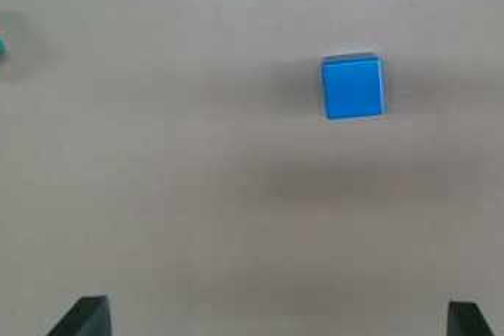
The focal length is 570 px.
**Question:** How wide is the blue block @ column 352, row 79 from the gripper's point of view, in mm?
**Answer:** 50 mm

